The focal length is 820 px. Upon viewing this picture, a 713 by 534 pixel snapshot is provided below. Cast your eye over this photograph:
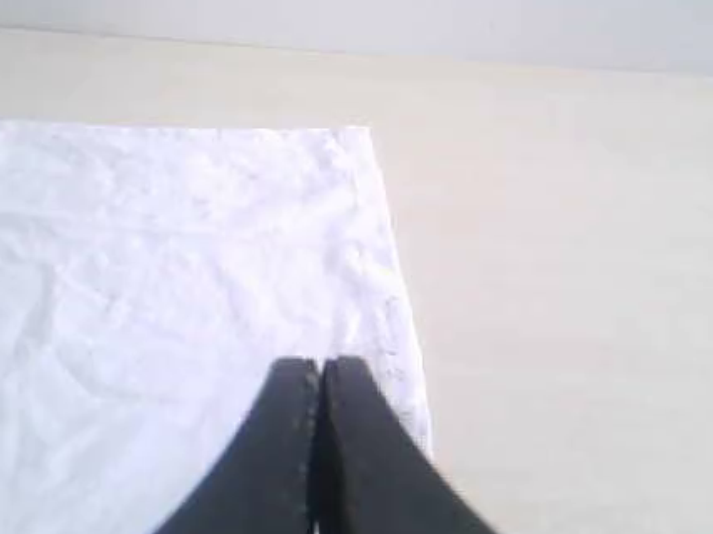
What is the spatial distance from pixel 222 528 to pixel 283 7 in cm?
61.7

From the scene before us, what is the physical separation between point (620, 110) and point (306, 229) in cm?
28.4

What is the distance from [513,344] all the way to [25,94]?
1.260 feet

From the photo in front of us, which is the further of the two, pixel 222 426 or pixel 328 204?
pixel 328 204

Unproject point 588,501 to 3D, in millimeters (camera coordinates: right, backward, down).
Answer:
(90, -339, 91)

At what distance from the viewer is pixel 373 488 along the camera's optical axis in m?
0.084

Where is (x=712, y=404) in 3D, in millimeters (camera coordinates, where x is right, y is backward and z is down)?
(159, -387, 61)

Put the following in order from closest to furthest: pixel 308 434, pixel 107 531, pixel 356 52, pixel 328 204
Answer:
pixel 308 434, pixel 107 531, pixel 328 204, pixel 356 52

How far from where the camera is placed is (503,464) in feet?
1.142

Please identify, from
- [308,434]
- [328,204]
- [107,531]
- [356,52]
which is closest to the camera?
[308,434]

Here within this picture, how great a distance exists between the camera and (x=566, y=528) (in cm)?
32.9

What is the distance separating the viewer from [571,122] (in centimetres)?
59.3

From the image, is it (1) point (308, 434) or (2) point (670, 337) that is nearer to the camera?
(1) point (308, 434)

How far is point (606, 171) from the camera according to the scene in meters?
0.544

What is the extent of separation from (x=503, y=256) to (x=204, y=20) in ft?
1.124

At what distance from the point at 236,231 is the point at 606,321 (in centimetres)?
20.0

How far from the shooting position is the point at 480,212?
49.3cm

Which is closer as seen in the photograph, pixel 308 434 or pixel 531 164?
pixel 308 434

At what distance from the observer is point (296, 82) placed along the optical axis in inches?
24.23

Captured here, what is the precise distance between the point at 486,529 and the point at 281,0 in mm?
615

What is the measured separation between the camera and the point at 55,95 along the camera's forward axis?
0.568m

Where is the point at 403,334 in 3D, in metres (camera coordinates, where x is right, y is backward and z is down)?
(0.022, -0.402, 0.032)

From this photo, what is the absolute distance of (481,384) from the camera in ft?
1.253
